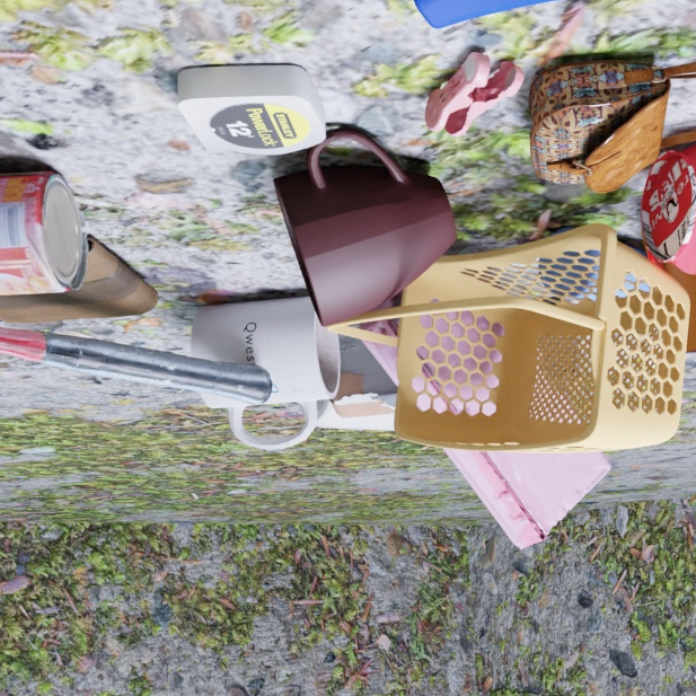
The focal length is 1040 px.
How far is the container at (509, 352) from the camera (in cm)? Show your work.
Edge pixels: (331, 327), (688, 327)
Physical span ≈ 21.9 cm
Span in the image = 688 − 331 = 357 px
Distance = focal length × physical span / span in the image = 1040 × 21.9 / 357 = 63.8 cm
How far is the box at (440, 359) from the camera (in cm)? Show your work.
Edge pixels: (348, 324), (506, 324)
Physical span ≈ 13.9 cm
Span in the image = 506 − 348 = 158 px
Distance = focal length × physical span / span in the image = 1040 × 13.9 / 158 = 91.5 cm
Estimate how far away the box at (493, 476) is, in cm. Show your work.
Edge pixels: (364, 343), (610, 469)
Physical span ≈ 21.2 cm
Span in the image = √((610 − 364)² + (469 − 343)²) = 276 px
Distance = focal length × physical span / span in the image = 1040 × 21.2 / 276 = 79.9 cm
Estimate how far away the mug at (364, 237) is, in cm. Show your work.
Edge pixels: (336, 127), (395, 295)
Physical span ≈ 10.0 cm
Span in the image = √((395 − 336)² + (295 − 127)²) = 178 px
Distance = focal length × physical span / span in the image = 1040 × 10.0 / 178 = 58.4 cm
